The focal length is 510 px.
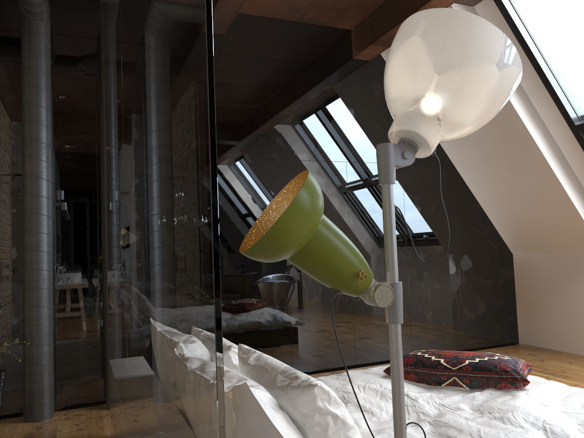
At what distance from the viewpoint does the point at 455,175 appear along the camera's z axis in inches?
218

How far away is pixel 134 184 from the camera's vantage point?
1.59 m

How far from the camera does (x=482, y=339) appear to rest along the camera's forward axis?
217 inches

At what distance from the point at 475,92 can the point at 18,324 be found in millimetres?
3913

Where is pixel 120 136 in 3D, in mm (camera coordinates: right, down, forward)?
(-716, -344, 2112)

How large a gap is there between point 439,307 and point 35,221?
390 centimetres

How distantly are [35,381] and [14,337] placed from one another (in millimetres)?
423

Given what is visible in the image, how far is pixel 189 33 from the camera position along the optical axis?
2.59ft

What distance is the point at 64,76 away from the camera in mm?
4073

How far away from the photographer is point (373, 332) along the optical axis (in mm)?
4997

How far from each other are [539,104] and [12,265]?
458cm

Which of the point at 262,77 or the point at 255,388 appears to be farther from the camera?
the point at 262,77

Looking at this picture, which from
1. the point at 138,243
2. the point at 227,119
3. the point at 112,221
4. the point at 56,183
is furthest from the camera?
the point at 227,119

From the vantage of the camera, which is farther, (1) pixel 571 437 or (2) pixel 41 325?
(2) pixel 41 325

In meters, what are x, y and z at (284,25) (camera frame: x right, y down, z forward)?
(-0.07, -1.86, 4.87)

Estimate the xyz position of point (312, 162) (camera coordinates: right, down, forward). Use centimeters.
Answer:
(20, -54, 488)

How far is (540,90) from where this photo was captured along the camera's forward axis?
4.41 meters

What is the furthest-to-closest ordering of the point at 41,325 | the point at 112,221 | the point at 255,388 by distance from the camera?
the point at 41,325 > the point at 112,221 > the point at 255,388

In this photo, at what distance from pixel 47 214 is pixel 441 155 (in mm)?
3898

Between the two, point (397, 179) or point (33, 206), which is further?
point (397, 179)

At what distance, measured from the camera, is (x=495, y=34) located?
2.93 ft

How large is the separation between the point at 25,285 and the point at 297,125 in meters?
2.69

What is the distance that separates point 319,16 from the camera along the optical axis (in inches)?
190
